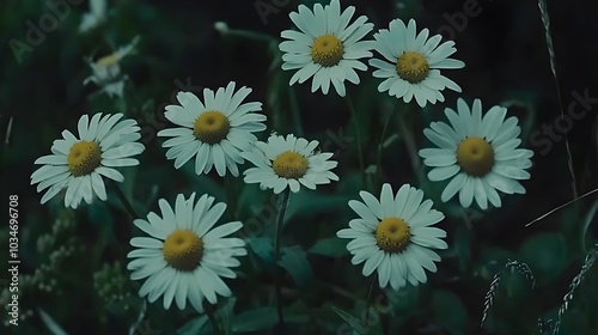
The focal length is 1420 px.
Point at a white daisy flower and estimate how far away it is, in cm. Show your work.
Position in the image: (185, 253)
Edge pixels: (145, 296), (225, 205)
Apparent size = √((225 − 145)² + (296 − 205)²) = 121 px
Actual size ≈ 5.0 cm
Distance = focal length × actual size ÷ apparent size = 1420 × 5.0 ÷ 121 = 58.7 cm
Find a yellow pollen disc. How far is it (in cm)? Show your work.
Position in the image: (183, 250)
Edge pixels: (176, 231), (191, 270)
Apparent size = √((191 − 176)² + (270 − 231)²) = 42 px
Actual size ≈ 1.7 cm
Distance = focal length × actual size ÷ apparent size = 1420 × 1.7 ÷ 42 = 57.5 cm
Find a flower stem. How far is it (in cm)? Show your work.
Position in the image: (278, 251)
Edge pixels: (279, 322), (287, 187)
Apparent size = √((287 − 279)² + (322 − 187)²) = 135 px
Actual size ≈ 5.8 cm
Distance = focal length × actual size ÷ apparent size = 1420 × 5.8 ÷ 135 = 61.0 cm
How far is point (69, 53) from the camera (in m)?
0.84
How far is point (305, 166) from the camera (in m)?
0.61
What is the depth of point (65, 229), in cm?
73.2
